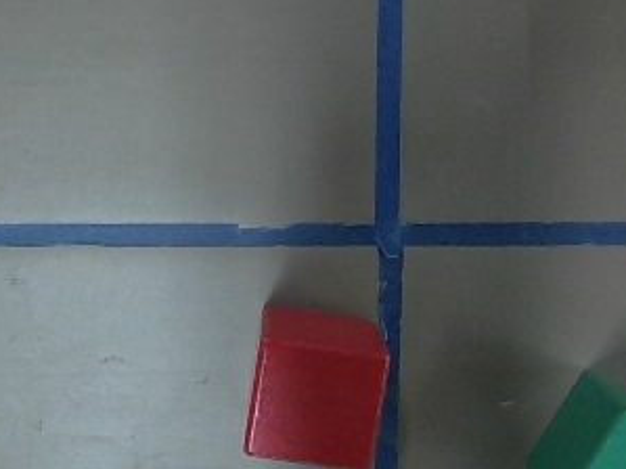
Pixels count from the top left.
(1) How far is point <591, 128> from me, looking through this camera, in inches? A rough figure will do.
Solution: approx. 16 inches
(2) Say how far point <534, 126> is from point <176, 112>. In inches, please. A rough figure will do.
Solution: approx. 6 inches
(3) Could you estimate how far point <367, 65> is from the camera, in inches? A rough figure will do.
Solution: approx. 15 inches
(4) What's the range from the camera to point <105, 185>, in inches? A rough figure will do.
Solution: approx. 16 inches
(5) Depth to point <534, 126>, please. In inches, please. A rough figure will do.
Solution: approx. 16 inches
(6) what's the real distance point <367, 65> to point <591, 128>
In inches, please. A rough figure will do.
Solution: approx. 4 inches
